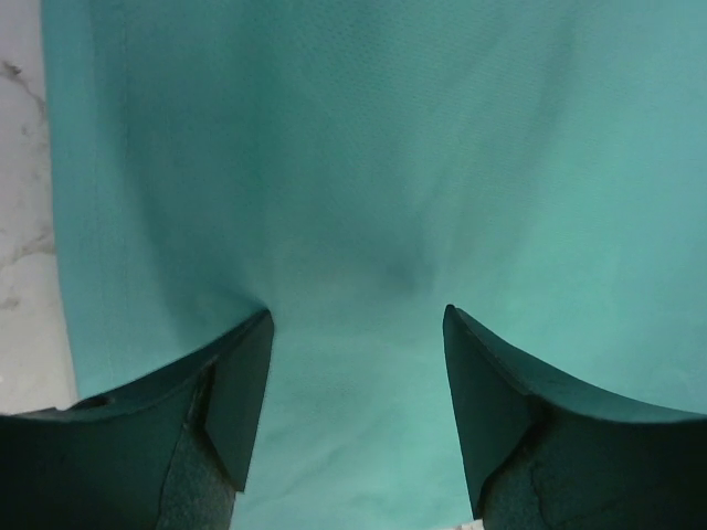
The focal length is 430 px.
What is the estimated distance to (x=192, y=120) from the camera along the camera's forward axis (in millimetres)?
109

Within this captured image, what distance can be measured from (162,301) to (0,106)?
6.5cm

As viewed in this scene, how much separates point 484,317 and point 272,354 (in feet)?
0.281

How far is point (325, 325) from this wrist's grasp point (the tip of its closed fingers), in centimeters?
1.5

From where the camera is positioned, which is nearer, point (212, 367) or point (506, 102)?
point (212, 367)

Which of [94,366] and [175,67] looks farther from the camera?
[94,366]

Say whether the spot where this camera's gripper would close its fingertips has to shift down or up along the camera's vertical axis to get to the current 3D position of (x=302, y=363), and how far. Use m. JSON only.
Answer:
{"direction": "down", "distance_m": 0.019}

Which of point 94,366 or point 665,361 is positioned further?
point 665,361

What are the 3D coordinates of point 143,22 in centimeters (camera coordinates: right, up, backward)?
(-4.8, 5.4, -9.5)

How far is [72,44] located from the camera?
94mm

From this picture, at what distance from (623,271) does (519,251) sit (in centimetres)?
5.7

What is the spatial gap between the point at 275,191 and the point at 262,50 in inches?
1.47

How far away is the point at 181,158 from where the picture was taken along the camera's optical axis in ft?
0.373

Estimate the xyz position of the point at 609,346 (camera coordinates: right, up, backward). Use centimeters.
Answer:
(12.2, -3.9, -21.0)

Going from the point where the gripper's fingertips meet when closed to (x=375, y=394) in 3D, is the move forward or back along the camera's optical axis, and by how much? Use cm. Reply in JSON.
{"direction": "forward", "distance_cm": 3.6}

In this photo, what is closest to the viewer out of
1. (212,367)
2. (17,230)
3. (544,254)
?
(212,367)

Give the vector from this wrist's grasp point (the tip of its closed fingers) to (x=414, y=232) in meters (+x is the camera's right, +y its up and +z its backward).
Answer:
(0.020, 0.030, 0.004)

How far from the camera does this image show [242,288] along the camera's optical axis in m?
0.141

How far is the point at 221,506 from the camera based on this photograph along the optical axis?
0.318 ft

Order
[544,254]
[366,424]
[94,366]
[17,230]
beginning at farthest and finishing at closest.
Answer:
[366,424] > [544,254] > [94,366] > [17,230]

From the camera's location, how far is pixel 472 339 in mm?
113

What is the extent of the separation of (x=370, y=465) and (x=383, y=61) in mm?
183

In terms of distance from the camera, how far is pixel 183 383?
0.084 m

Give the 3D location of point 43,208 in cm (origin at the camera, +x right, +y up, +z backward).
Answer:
(-8.3, 1.5, -11.2)

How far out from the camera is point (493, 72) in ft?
0.395

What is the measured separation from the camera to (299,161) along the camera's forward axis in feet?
0.401
